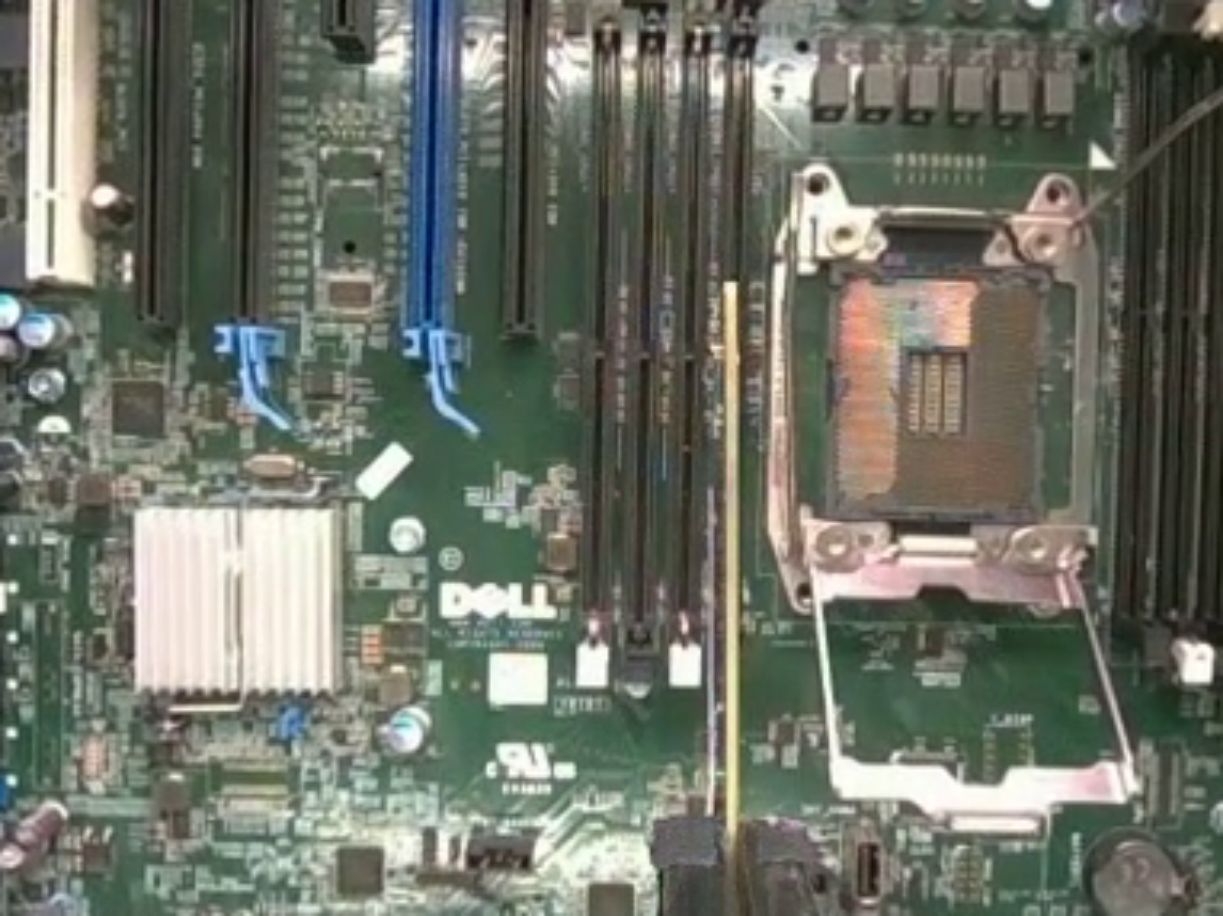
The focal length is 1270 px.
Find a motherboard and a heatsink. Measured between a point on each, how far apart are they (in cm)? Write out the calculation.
Motherboard: at (606, 373), depth: about 29.1 cm
Heatsink: at (238, 584), depth: about 28.5 cm
Gap in the image plane: about 9.6 cm
Depth gap = 29.1 - 28.5 = 0.6 cm
Total distance = sqrt(gap in the image plane^2 + depth gap^2) = sqrt(9.6^2 + 0.6^2) = 9.6 cm
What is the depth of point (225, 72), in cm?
28.6
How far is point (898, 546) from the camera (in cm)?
29.1
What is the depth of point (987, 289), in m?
0.29
